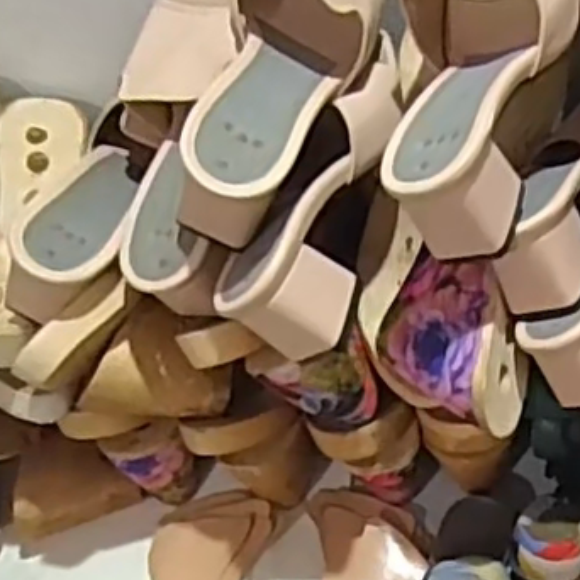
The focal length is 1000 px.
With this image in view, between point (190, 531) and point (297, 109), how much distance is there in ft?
1.079

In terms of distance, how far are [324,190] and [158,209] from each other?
4.17 inches

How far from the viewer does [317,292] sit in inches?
21.48

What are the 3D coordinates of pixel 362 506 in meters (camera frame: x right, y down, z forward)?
(0.053, 0.160, 0.730)

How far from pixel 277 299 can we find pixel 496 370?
0.129m

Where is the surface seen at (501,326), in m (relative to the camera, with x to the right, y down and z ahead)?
(0.120, 0.020, 0.561)

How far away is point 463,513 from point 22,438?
1.043 ft

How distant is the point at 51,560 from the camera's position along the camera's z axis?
0.761 m

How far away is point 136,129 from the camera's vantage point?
2.115ft

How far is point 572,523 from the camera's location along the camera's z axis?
2.066 ft

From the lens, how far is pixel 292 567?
2.334ft

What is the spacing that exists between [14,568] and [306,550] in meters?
0.217

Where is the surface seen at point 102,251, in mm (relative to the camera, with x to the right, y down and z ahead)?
(-108, -21, 606)

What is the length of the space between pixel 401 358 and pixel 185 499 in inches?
9.67

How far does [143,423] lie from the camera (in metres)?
0.689

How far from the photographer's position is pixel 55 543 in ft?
2.508

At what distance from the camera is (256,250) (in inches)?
21.97

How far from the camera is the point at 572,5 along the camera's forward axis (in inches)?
21.66
